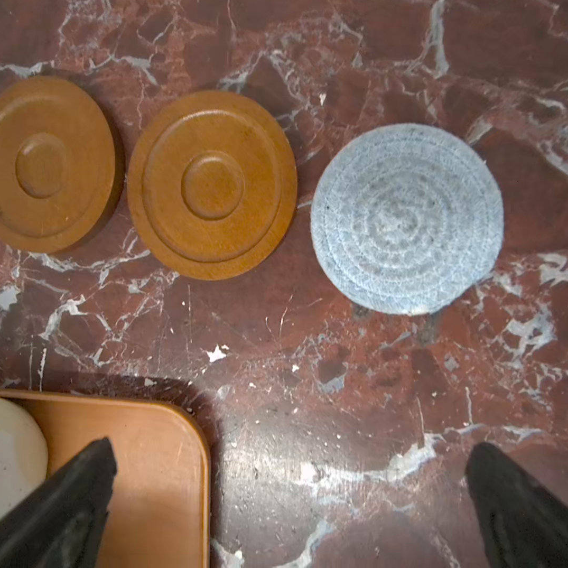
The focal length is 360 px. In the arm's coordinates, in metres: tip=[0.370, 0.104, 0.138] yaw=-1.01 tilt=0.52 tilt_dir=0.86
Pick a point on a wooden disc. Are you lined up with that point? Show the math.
Wooden disc: pixel (212, 161)
Going straight down, the gripper lands at: (316, 345)
Offset right in the picture ~ -0.064 m
Offset up in the picture ~ 0.106 m
Picture right, in the arm's axes = (cos(yaw), sin(yaw)) = (cos(-1.01), sin(-1.01)) = (0.532, -0.847)
Picture up, in the arm's axes = (-sin(yaw), cos(yaw)) = (0.847, 0.532)
Move = offset right * picture right + offset up * picture up = -0.064 * (0.532, -0.847) + 0.106 * (0.847, 0.532) = (0.056, 0.111) m
Goal = tip + move = (0.370, 0.104) + (0.056, 0.111) = (0.426, 0.215) m
Length of the move = sqrt(0.056**2 + 0.111**2) = 0.124 m
Lined up (within 0.02 m)? 0.124 >= 0.02, so no
